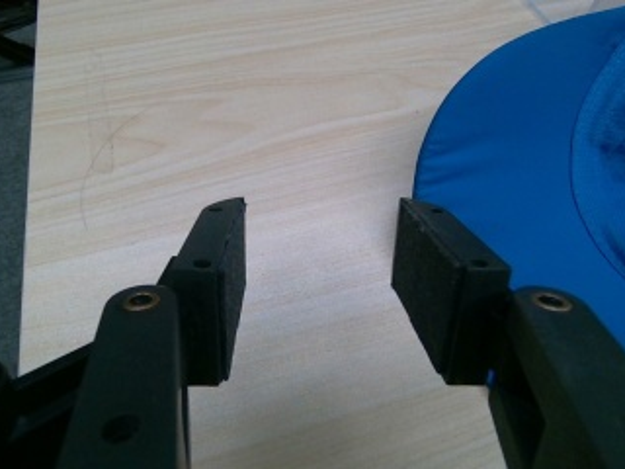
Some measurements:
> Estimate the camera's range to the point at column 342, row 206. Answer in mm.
about 180 mm
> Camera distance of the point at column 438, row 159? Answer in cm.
about 15.7 cm
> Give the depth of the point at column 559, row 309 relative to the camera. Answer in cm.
about 7.4 cm
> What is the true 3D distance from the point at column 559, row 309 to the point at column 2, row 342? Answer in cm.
about 99.9 cm
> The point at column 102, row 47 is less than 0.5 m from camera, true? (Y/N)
Y
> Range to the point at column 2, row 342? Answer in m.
about 0.803 m
